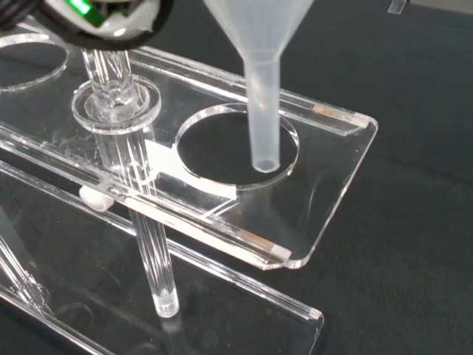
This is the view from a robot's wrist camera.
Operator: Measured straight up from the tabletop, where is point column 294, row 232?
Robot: 18.7 cm
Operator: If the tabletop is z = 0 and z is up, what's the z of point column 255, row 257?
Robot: 18.3 cm
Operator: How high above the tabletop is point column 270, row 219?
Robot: 18.7 cm
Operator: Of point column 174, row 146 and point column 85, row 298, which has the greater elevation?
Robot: point column 174, row 146
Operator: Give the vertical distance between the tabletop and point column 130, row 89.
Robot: 19.1 cm
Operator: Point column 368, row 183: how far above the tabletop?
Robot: 0.0 cm
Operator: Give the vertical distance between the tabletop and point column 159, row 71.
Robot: 18.7 cm
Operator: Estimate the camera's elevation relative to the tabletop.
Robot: 29.9 cm
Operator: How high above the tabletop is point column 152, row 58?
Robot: 18.8 cm
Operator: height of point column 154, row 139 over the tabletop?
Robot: 18.6 cm
